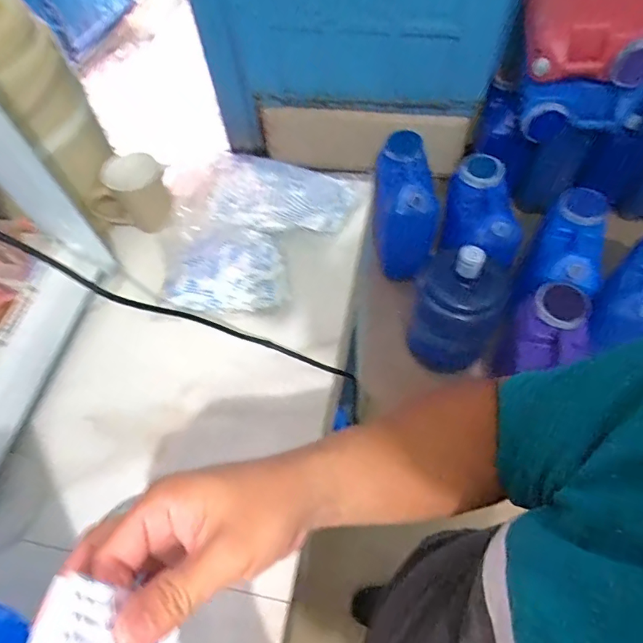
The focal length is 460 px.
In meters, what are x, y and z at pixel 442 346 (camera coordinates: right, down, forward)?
(0.353, 0.073, 1.341)

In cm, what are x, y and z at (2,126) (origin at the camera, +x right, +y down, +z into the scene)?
(-31.9, -19.5, 46.0)

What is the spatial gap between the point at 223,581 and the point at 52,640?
3.08 inches

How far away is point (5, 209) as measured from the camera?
0.61 m

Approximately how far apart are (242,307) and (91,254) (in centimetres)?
21.4

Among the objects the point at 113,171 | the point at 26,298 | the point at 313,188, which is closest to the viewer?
the point at 26,298

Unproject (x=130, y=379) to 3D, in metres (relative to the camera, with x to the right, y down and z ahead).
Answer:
(-0.243, 0.074, 0.584)

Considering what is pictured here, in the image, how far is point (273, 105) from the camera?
181.0cm

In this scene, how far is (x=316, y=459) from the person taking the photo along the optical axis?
29.1cm

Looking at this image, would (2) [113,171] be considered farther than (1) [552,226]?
No

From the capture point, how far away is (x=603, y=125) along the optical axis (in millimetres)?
1363

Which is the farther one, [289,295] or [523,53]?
[523,53]

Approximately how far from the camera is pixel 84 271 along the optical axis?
0.61 m

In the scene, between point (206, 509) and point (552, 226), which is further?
point (552, 226)

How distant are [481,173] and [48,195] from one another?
1188 mm

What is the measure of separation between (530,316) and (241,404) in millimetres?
867

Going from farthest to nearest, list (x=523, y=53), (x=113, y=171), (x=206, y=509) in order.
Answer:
(x=523, y=53) > (x=113, y=171) > (x=206, y=509)

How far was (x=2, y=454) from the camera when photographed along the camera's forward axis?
0.51 m

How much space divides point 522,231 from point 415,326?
404 millimetres

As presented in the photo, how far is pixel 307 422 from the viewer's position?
0.57 metres

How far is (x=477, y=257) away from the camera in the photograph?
46.00 inches

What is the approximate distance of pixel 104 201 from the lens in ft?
2.24

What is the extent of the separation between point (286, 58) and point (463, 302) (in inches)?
40.64
